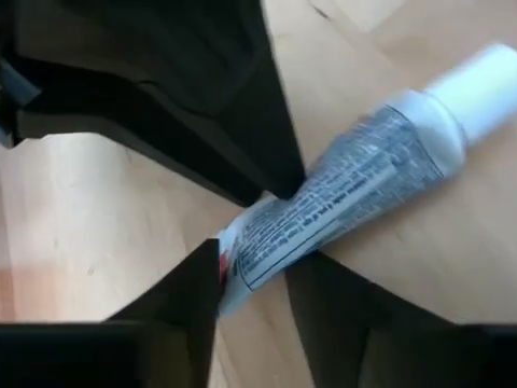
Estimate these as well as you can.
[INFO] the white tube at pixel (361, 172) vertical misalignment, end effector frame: 0.03 meters up
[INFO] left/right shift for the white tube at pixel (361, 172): 0.03 meters to the right
